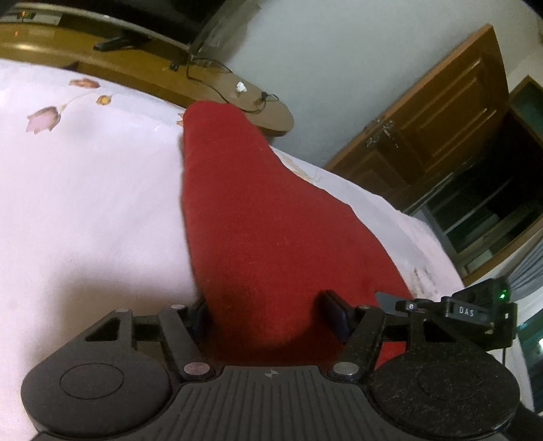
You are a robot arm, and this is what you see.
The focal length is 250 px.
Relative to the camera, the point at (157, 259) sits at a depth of 0.139 m.
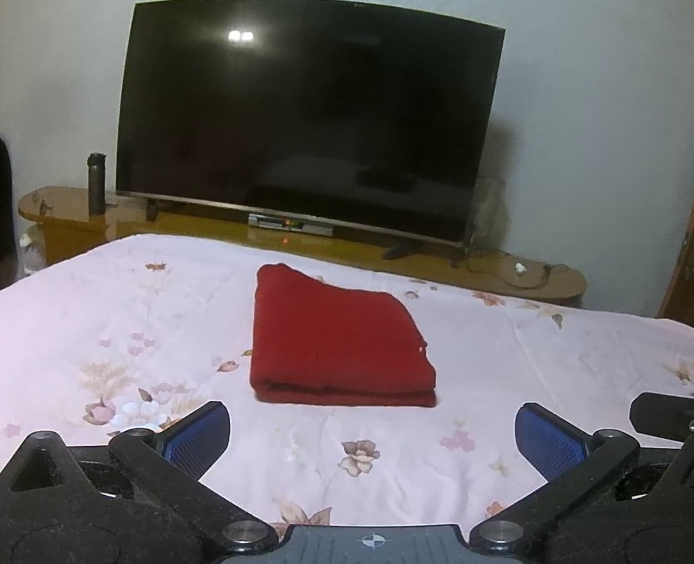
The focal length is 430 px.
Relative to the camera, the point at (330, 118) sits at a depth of 1.242 m.
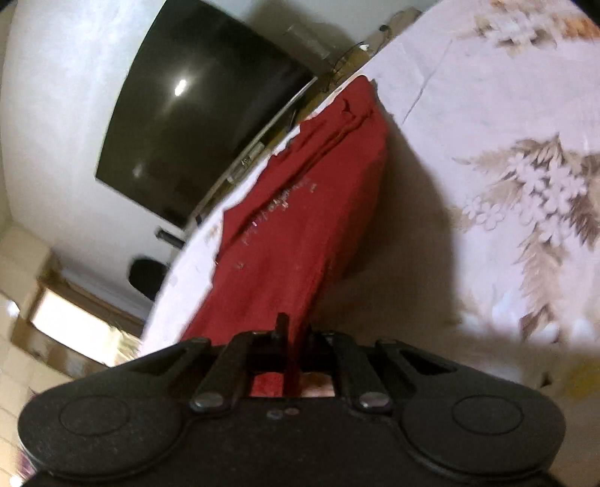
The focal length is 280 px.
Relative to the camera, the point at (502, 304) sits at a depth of 0.116 m.
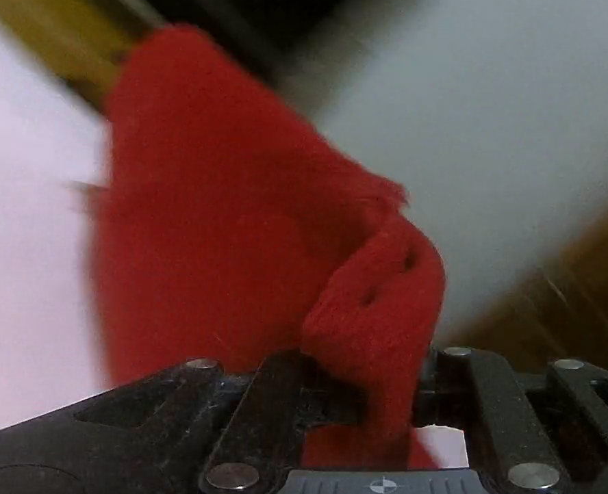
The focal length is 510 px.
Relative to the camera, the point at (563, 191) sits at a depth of 1.343 m.
